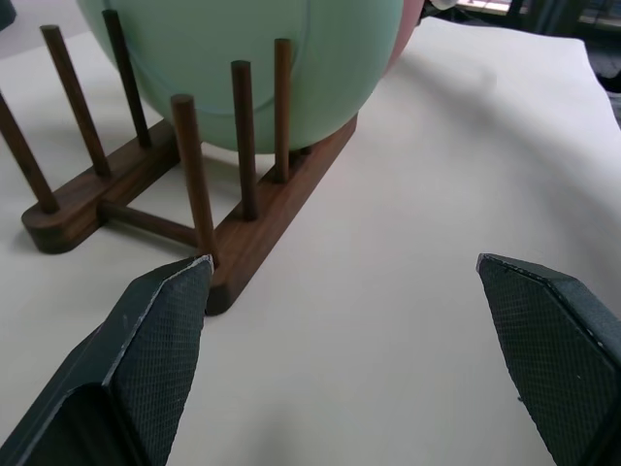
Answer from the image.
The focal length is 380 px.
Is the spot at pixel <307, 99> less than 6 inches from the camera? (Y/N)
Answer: N
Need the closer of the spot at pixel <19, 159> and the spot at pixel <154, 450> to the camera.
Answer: The spot at pixel <154, 450>
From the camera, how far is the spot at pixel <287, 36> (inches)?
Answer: About 7.3 inches
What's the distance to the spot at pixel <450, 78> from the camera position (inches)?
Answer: About 16.9 inches
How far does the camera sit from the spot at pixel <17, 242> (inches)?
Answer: About 8.4 inches
